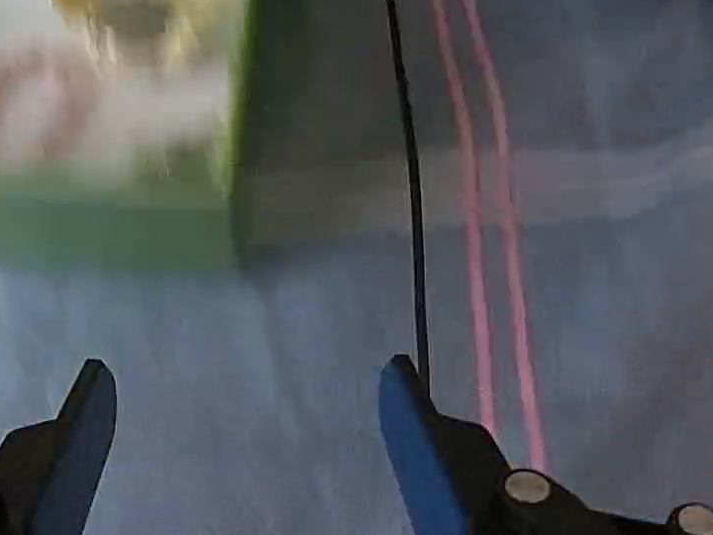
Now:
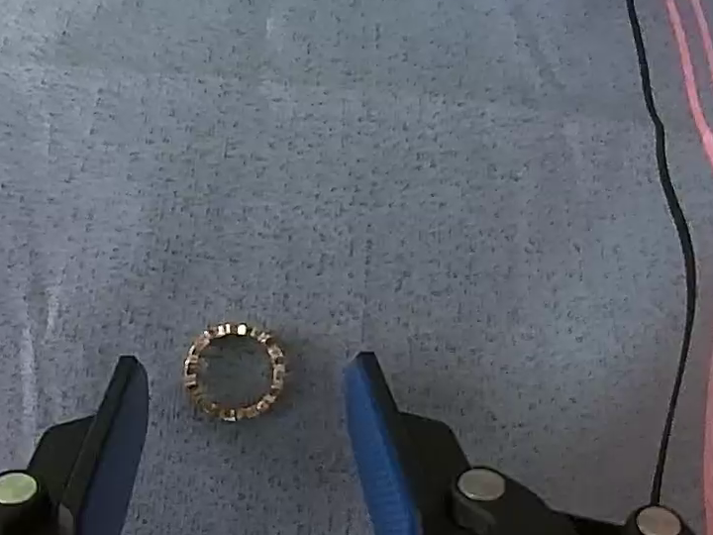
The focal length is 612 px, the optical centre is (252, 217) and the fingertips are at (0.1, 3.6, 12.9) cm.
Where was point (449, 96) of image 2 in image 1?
[203, 462]
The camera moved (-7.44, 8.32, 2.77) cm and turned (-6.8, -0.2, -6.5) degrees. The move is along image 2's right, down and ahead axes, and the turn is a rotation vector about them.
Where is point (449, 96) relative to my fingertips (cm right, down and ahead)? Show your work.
In image 1: (203, 462)
Lens distortion: too large to triangulate
Depth by eye ≈ 15.6 cm
Right of the camera ≈ 5.3 cm
Down from the camera ≈ -3.2 cm
From the fingertips = (right, down, depth) - fingertips = (5.3, -3.2, 15.6) - (0.1, 3.6, 12.9) = (5.2, -6.8, 2.7) cm
Is that point where the fingertips would close? no
